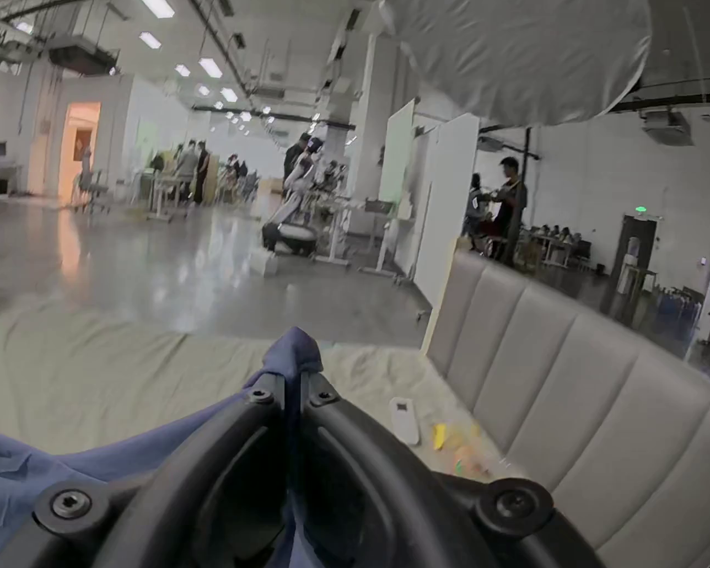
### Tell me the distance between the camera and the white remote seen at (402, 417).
0.7m

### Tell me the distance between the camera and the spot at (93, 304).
1.6m

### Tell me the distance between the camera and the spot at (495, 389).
0.7m

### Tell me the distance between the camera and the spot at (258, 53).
5.8m

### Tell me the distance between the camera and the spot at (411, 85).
5.2m

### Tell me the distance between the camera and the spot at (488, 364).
0.7m

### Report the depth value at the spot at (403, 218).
3.6m

